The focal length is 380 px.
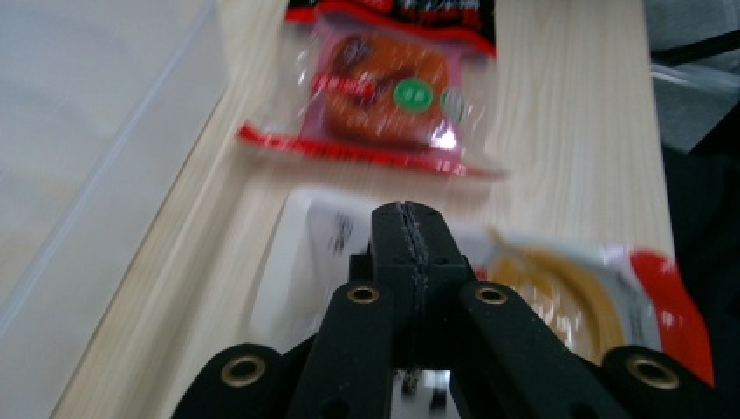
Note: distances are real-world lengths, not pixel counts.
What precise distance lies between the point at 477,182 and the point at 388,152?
4.6cm

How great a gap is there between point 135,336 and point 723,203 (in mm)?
337

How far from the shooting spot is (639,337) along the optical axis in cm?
13.2

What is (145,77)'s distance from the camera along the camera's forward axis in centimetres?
18.4

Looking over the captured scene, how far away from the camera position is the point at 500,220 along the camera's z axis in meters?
0.169

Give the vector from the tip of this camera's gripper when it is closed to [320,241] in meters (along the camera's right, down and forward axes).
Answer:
(-0.030, 0.005, 0.039)

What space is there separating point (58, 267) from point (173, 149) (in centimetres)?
6.3

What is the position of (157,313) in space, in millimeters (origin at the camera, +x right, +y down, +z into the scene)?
(-79, 38, 140)

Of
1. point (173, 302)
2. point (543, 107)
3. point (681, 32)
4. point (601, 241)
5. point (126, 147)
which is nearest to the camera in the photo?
point (126, 147)

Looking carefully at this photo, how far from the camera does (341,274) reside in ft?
0.449

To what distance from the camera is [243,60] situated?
7.75 inches

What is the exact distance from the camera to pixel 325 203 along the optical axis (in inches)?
6.48

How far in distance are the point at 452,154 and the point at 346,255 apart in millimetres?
68

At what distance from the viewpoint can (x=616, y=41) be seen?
0.229m

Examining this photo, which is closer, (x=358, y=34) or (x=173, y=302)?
(x=173, y=302)

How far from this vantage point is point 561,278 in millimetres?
142

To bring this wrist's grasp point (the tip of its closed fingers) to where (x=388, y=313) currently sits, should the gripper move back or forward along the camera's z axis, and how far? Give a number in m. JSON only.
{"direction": "back", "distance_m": 0.053}

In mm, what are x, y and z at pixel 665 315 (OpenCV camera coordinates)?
(110, 39, 139)

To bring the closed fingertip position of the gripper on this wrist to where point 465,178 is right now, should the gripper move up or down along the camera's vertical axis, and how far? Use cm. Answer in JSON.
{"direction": "up", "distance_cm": 2.2}

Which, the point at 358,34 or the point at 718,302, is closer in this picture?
the point at 358,34

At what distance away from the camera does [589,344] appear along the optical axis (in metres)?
0.129

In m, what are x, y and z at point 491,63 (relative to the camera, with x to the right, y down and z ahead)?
(0.068, -0.082, 0.211)

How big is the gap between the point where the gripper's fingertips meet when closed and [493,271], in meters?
0.047

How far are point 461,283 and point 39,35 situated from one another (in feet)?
0.791

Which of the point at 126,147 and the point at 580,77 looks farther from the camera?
the point at 580,77

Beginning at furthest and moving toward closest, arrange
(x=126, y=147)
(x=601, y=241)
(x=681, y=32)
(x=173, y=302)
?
(x=681, y=32) → (x=601, y=241) → (x=173, y=302) → (x=126, y=147)

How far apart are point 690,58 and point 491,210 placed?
4.930 feet
